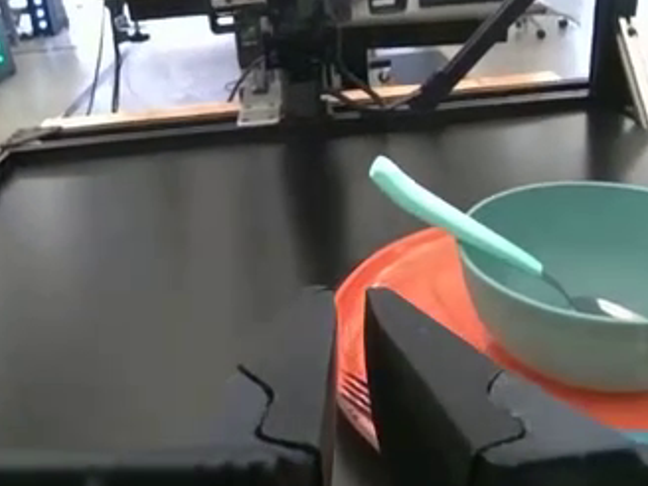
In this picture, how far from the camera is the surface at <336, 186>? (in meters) It's 0.617 meters away.
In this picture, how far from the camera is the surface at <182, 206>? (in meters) It's 0.613 meters away.
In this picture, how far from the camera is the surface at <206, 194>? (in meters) It's 0.630 meters away.
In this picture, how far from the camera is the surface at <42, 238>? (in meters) It's 0.580 meters away.
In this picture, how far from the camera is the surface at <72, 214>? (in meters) It's 0.617 meters away.
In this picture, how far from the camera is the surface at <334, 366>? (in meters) It's 0.082 meters away.
